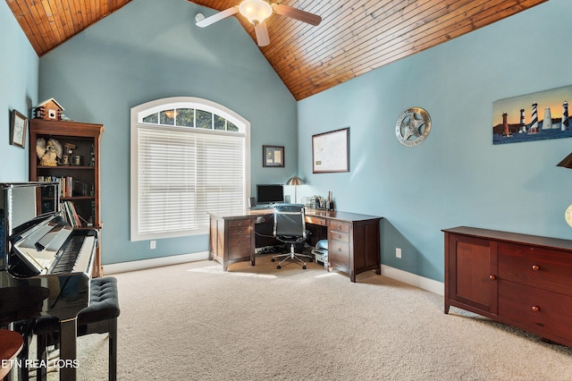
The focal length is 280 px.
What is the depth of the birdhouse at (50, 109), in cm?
305.1
